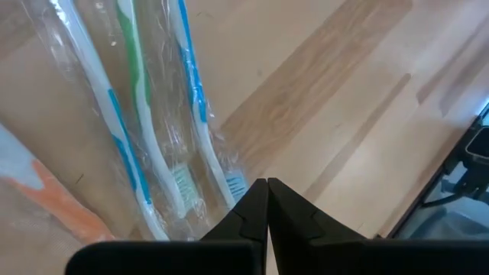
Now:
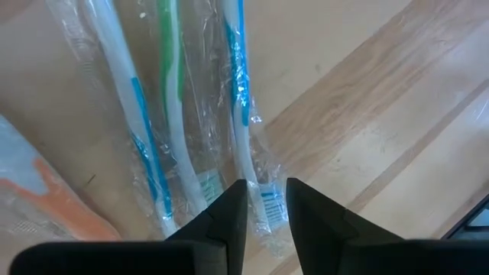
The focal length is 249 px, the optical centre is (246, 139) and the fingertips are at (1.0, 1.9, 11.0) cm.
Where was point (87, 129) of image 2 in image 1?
[74, 133]
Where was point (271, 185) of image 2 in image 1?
[233, 171]
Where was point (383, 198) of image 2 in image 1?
[337, 183]
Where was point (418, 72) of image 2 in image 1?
[345, 72]
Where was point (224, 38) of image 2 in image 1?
[178, 55]
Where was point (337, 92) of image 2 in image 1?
[279, 92]
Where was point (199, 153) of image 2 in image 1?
[167, 147]
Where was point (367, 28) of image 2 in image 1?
[295, 39]
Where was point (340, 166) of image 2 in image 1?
[294, 154]
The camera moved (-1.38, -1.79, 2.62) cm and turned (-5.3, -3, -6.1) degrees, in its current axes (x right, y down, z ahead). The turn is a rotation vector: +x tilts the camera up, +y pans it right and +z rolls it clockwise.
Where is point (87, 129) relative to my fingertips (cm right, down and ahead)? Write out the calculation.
Same point in image 1: (74, 133)
Lens distortion: small
Without the rotation = (74, 133) rotated by (5.3, 3, 6.1) degrees = (94, 93)
Shift in y = 93 − 129 = -36 px
Pixels from centre = 93 − 139 = -46 px
Depth = (focal length × move down − pixels from centre × move ahead) ÷ shift = (249 × (-1.79) − (-46) × 2.62) ÷ (-36) = (-445.71 − (-120.52)) ÷ (-36) = -325.19 ÷ (-36) = 9.0 cm
Right of the camera = (x − centre x) × depth ÷ focal length = (87 − 246) × 9.0 ÷ 249 = -5.7 cm
Down from the camera = (y − centre y) × depth ÷ focal length = (129 − 139) × 9.0 ÷ 249 = -0.4 cm
Offset = (right, down, depth) − fingertips = (-5.7, -0.4, 9.0) − (1.0, 1.9, 11.0) = (-6.7, -2.3, -2.0) cm
Between the fingers? no
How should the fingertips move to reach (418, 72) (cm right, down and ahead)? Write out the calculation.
Same point in image 1: (345, 72)
Lens distortion: small
Without the rotation = (345, 72) rotated by (5.3, 3, 6.1) degrees = (372, 57)
Shift in x = 372 − 418 = -46 px
Pixels from centre = 372 − 246 = 126 px
Depth = (focal length × move right − pixels from centre × move ahead) ÷ shift = (249 × (-1.38) − 126 × 2.62) ÷ (-46) = (-343.62 − 330.12) ÷ (-46) = -673.74 ÷ (-46) = 14.6 cm
Right of the camera ≈ 10.2 cm
Down from the camera ≈ -4.1 cm
Offset = (right, down, depth) − fingertips = (10.2, -4.1, 14.6) − (1.0, 1.9, 11.0) = (9.2, -6.0, 3.6) cm
Between the fingers? no
